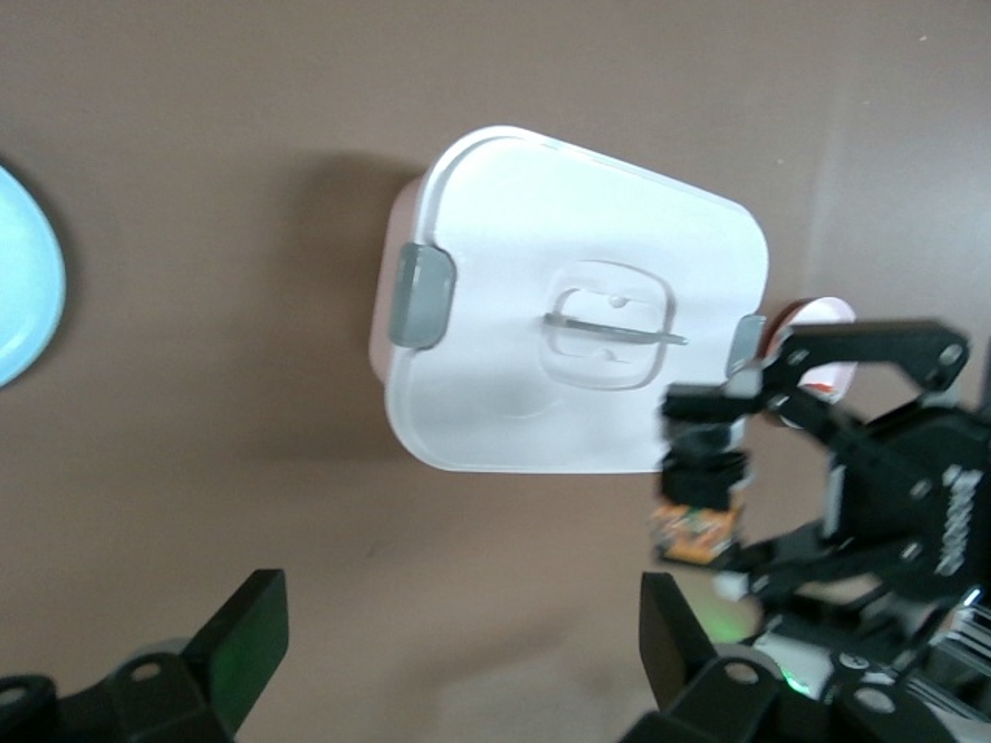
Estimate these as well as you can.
image from the wrist: is it up or down to get on the light blue plate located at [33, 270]
up
How far to the left or right of where the gripper is pointing is the light blue plate? Measure in centimetres.
30.5 to the left
How far does the TCP still need to travel forward to reach the level of the light blue plate? Measure in centimetres. Number only.
24.6
